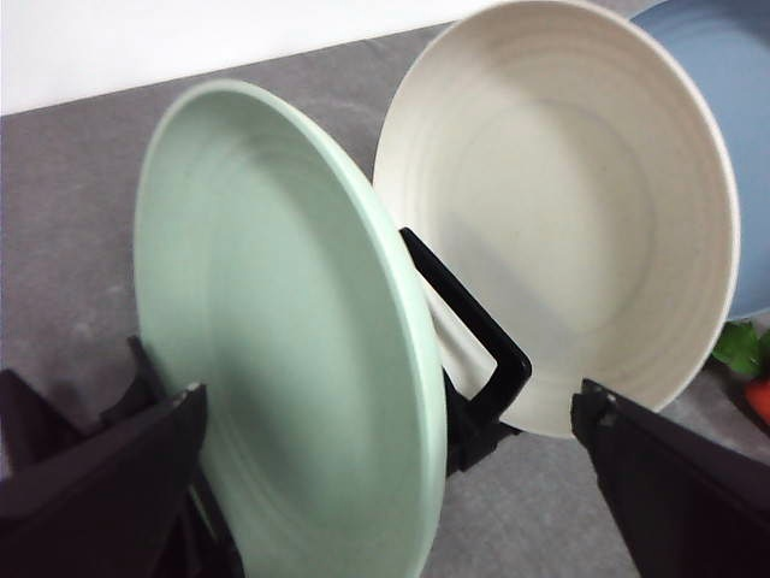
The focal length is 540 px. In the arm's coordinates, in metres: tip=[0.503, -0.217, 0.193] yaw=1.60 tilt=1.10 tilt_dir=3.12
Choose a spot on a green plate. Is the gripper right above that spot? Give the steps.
Green plate: at (282, 300)
Spot straight below the gripper: (375, 501)
Offset right in the picture ~ -0.040 m
Offset up in the picture ~ 0.079 m
Picture right, in the arm's axes = (cos(yaw), sin(yaw)) = (cos(1.60), sin(1.60)) = (-0.029, 1.000)
Picture up, in the arm's axes = (-sin(yaw), cos(yaw)) = (-1.000, -0.029)
Move = offset right * picture right + offset up * picture up = -0.040 * (-0.029, 1.000) + 0.079 * (-1.000, -0.029) = (-0.078, -0.042) m
Goal = tip + move = (0.503, -0.217) + (-0.078, -0.042) = (0.425, -0.259) m
Distance to move = sqrt((-0.078)**2 + (-0.042)**2) = 0.089 m
Lined up (within 0.02 m)? 0.089 >= 0.02, so no
